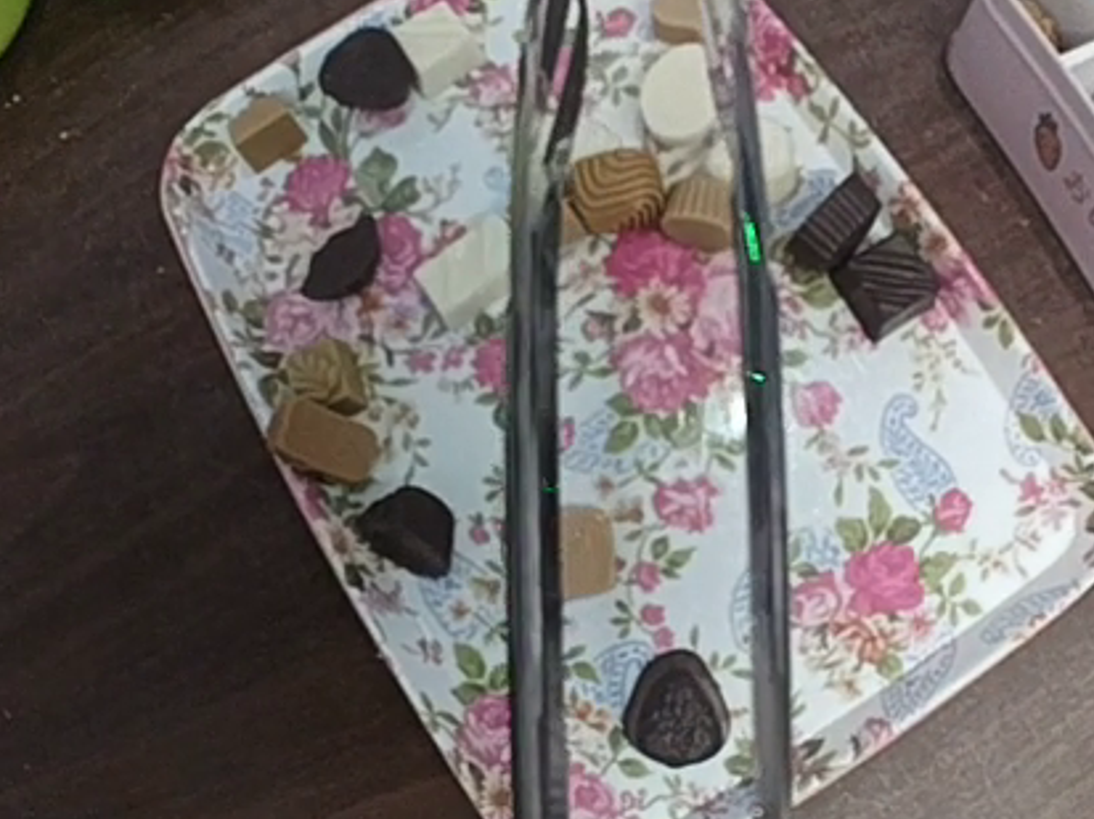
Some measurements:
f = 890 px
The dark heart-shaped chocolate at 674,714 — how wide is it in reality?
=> Probably around 0.029 metres.
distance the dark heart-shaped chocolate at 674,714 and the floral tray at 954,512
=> Close to 0.106 metres.
